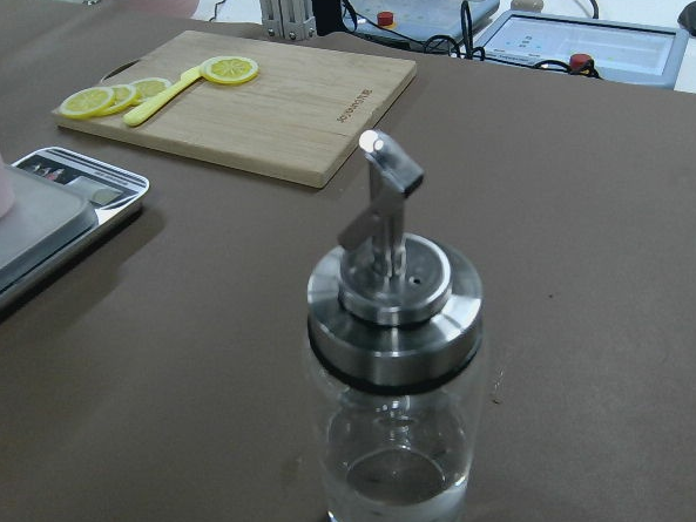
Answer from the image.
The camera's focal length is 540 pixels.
Along the viewing direction, how far away is the point at x=288, y=36? Use m. Answer in a sentence. The point at x=288, y=36 sits about 0.711 metres away.
Need to know how much deeper the point at x=126, y=20 is than the point at x=60, y=479. Use m. Tell me briefly. Something like 0.520 metres.
For this image, determine the depth of the point at x=599, y=408. Use m. Answer in a sentence. The camera is 0.305 metres from the point at x=599, y=408.
Need depth of the point at x=653, y=298 from the camera. Use m. Tell me briefly. Looks like 0.361 metres.
Is the point at x=329, y=140 nearer to the point the photo was taken from than the point at x=176, y=63? Yes or no? yes
How much is the distance from the point at x=653, y=298 to the point at x=329, y=140? Use m. Tell me briefly. 0.296 metres or so.
Using depth, how far is the point at x=599, y=408 from the point at x=176, y=63? Use m. Tell me briefly. 0.584 metres or so.
